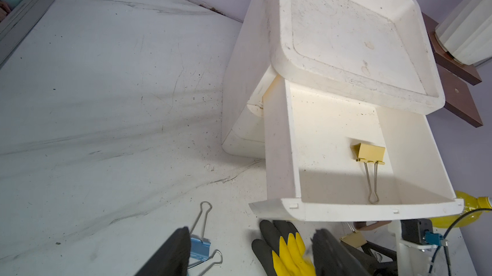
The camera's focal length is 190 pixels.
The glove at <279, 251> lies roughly 28 cm from the fingertips.
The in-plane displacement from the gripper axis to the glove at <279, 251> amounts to 4 cm to the right and 24 cm down.
